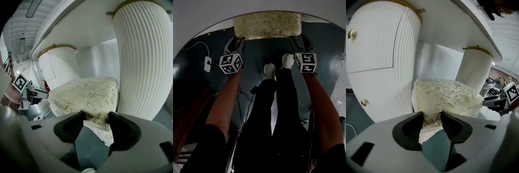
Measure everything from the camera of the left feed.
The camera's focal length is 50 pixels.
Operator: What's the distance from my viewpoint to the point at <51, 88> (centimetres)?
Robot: 47.2 cm.
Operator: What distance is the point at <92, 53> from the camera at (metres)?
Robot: 0.571 m.
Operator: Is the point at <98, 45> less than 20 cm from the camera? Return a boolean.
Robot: False
